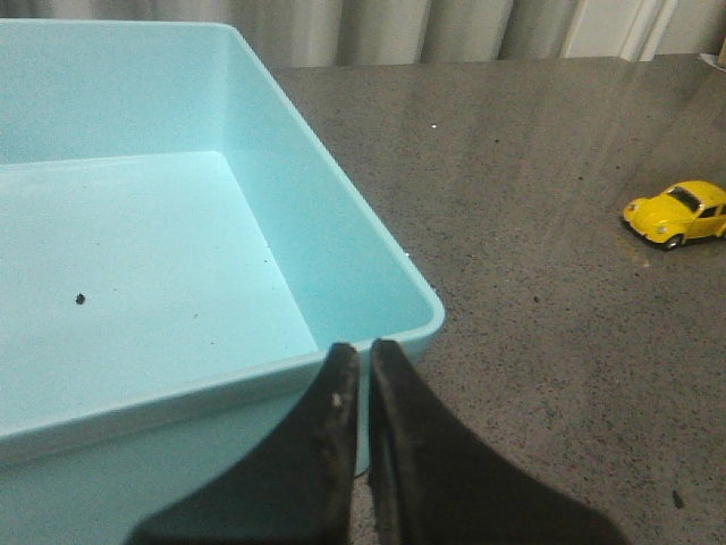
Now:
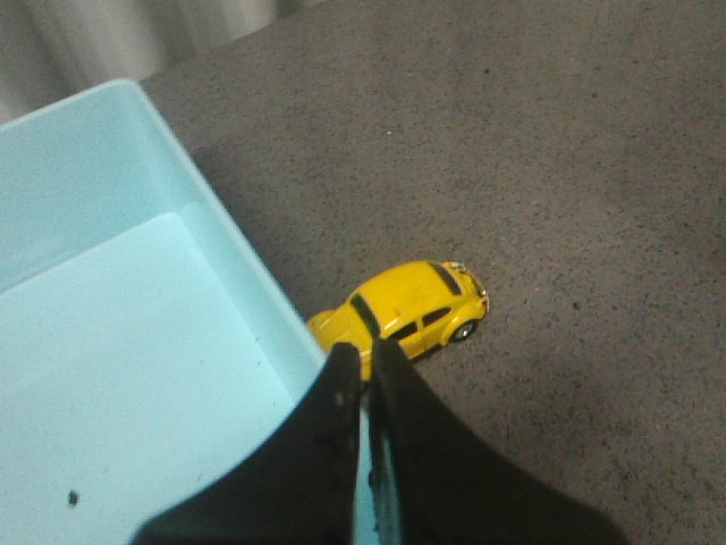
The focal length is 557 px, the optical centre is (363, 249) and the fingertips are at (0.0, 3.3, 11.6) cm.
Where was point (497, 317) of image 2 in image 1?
[469, 289]
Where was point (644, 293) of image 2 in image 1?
[594, 307]
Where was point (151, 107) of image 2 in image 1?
[249, 50]
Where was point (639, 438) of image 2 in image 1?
[569, 394]
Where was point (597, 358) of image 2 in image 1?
[546, 335]
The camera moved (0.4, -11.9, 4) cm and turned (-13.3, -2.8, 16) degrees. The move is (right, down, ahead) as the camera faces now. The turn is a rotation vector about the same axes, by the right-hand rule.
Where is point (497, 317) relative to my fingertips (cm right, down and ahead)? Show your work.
Same point in image 1: (469, 289)
Lens distortion: small
Without the rotation = (469, 289) rotated by (13.3, 2.8, -16) degrees = (488, 124)
Parallax in y = 124 - 317 = -193 px
Pixels from centre = 124 - 249 = -125 px
Depth = (focal length · move down - pixels from centre · move ahead) / parallax = (557 · (-11.9) - (-125) · 4) / (-193) = (-6628.3 - (-500)) / (-193) = -6128.3 / (-193) = 31.8 cm
Right of the camera = (x - centre x) · depth / focal length = (497 - 363) · 31.8 / 557 = 7.7 cm
Down from the camera = (y - centre y) · depth / focal length = (317 - 249) · 31.8 / 557 = 3.9 cm
From the fingertips = (right, down, depth) - fingertips = (7.7, 3.9, 31.8) - (0.0, 3.3, 11.6) = (7.7, 0.6, 20.2) cm
Would closing now pinch that exact spot? no
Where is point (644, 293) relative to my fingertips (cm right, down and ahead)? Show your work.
Same point in image 1: (594, 307)
Lens distortion: small
Without the rotation = (594, 307) rotated by (13.3, 2.8, -16) degrees = (619, 106)
Parallax in y = 106 - 293 = -187 px
Pixels from centre = 106 - 249 = -143 px
Depth = (focal length · move down - pixels from centre · move ahead) / parallax = (557 · (-11.9) - (-143) · 4) / (-187) = (-6628.3 - (-572)) / (-187) = -6056.3 / (-187) = 32.4 cm
Right of the camera ≈ 16.2 cm
Down from the camera ≈ 2.5 cm
From the fingertips = (right, down, depth) - fingertips = (16.2, 2.5, 32.4) - (0.0, 3.3, 11.6) = (16.2, -0.8, 20.8) cm
Would closing now pinch that exact spot? no
